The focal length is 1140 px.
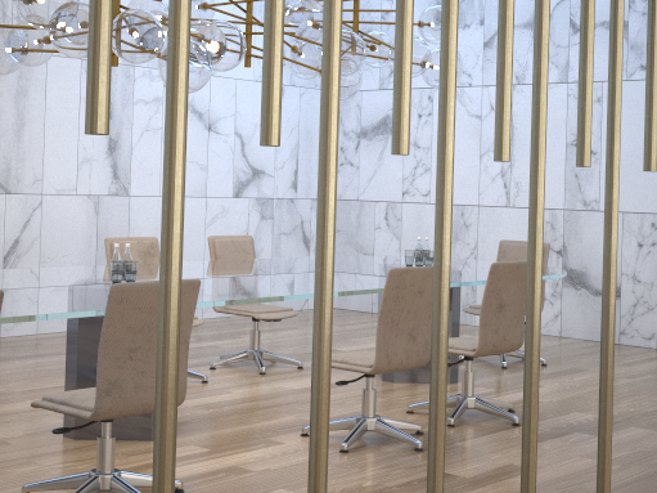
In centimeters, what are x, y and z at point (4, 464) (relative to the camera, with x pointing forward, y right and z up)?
(569, -159, -106)

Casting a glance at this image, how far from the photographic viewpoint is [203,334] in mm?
10649

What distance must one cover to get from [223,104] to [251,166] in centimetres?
77

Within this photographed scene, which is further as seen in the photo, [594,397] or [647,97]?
[594,397]

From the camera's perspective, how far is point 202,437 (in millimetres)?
6424

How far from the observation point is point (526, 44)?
37.6 feet

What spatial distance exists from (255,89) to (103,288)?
638cm

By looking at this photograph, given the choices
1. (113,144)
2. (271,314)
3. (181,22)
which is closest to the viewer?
(181,22)

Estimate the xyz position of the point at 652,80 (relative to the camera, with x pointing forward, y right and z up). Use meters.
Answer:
(1.98, 0.56, 0.29)

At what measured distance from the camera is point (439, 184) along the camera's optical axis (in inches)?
59.9

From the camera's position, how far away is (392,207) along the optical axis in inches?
498

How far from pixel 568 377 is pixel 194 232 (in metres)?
4.36

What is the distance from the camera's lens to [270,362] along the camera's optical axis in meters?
9.12

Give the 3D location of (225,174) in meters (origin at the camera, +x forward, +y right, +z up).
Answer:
(11.87, -1.07, 0.75)

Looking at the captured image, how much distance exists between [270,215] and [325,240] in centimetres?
1111

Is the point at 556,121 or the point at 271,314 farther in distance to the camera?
the point at 556,121

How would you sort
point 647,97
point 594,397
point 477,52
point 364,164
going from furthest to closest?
1. point 364,164
2. point 477,52
3. point 594,397
4. point 647,97

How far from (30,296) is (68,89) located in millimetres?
5140

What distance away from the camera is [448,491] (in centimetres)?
547

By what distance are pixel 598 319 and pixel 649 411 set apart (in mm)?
3465

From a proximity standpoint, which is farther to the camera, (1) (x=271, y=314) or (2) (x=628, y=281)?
(2) (x=628, y=281)

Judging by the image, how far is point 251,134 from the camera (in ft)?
39.8

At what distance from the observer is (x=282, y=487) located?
5.44 meters
